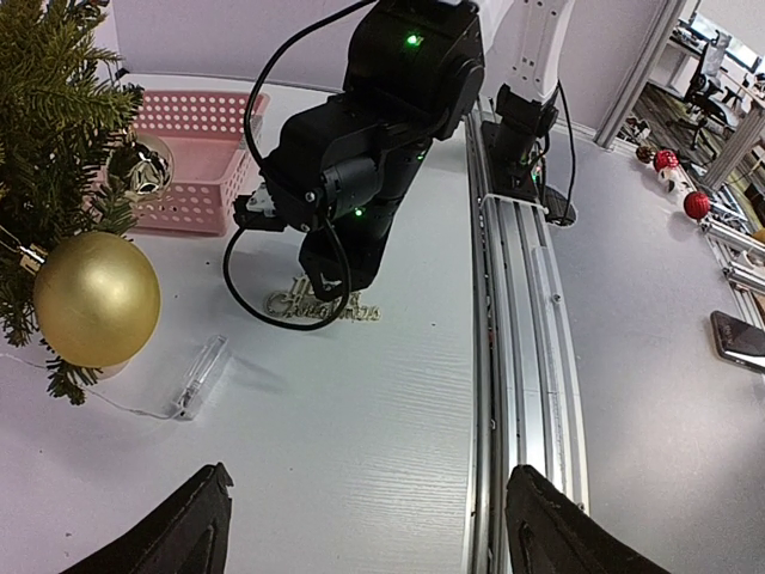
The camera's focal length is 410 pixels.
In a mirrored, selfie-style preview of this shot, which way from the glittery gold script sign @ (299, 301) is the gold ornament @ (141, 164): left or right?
Right.
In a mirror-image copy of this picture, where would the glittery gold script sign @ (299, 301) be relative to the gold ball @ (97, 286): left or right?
Left.
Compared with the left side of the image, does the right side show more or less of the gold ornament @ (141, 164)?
Less.
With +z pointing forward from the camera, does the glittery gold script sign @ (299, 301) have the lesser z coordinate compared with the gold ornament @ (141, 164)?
No.
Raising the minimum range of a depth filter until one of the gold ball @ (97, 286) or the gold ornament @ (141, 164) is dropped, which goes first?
The gold ball.
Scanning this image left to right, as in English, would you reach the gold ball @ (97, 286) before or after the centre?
Before.
